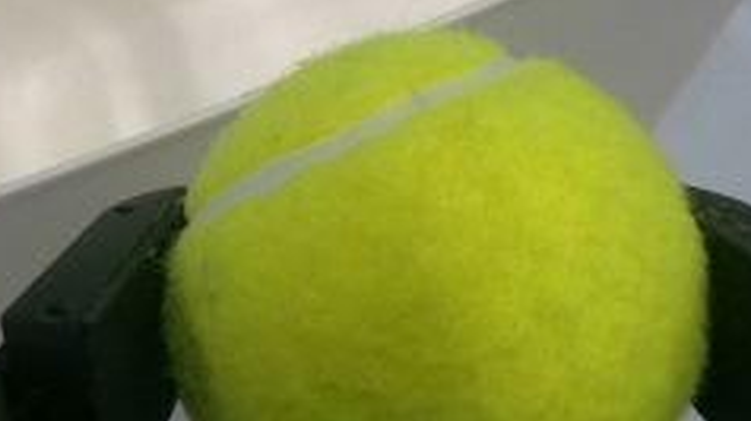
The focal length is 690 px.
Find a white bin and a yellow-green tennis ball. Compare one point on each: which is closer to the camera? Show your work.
White bin: pixel (74, 4), depth ~ 28.8 cm
Yellow-green tennis ball: pixel (435, 264), depth ~ 6.9 cm
Depths: 6.9 < 28.8
Closer to the camera: yellow-green tennis ball
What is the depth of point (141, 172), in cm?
12.2
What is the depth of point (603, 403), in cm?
7.1
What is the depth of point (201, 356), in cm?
8.1
